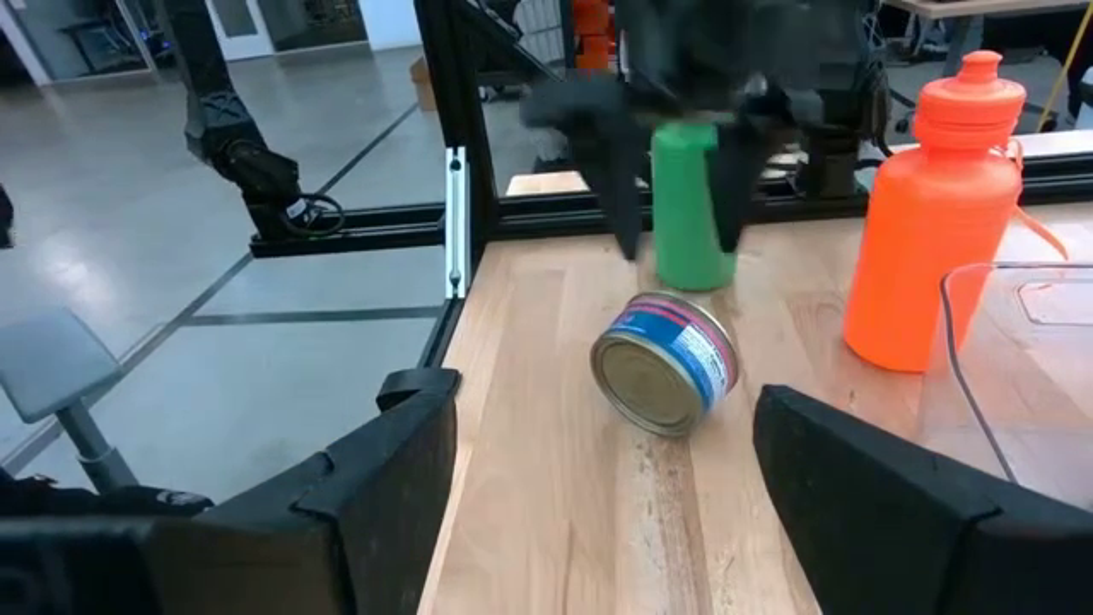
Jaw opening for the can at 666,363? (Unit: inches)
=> Around 3.1 in
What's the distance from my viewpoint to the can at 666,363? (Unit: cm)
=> Around 31.2 cm
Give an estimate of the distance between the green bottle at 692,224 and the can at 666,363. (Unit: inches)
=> Around 6.9 in
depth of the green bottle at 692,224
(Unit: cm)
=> Around 44.7 cm
